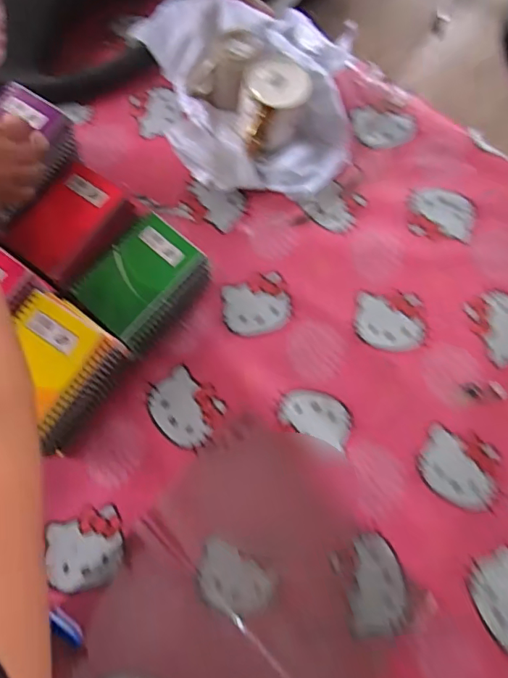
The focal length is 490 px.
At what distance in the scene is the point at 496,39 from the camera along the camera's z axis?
112.1 cm

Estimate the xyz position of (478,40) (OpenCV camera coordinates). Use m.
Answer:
(0.527, -0.703, 1.114)

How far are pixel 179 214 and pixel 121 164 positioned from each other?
4.37 inches

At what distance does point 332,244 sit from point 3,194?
391mm

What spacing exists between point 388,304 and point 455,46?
866 mm

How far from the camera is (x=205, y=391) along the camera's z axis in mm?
573

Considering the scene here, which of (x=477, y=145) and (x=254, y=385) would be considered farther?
(x=477, y=145)

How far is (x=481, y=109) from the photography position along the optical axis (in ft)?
3.69

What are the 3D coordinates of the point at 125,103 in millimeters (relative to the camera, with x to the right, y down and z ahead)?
(-180, -331, 625)

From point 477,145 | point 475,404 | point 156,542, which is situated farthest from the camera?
point 477,145

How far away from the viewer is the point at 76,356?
0.45 meters

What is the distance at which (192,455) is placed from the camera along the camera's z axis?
56.0 cm

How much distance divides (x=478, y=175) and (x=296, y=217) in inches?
9.92

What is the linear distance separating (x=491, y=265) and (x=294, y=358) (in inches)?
10.72

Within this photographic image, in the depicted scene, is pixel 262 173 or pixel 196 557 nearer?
pixel 196 557

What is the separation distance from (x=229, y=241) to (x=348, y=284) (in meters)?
0.15

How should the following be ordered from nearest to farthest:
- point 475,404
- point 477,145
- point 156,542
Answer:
point 156,542 < point 475,404 < point 477,145

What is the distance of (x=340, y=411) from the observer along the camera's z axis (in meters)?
0.59

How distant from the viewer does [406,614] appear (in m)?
0.55

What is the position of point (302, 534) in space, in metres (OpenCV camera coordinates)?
(0.044, 0.192, 0.554)

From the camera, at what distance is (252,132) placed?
1.871 feet

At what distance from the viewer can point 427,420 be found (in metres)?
0.60

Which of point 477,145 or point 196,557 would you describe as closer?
point 196,557
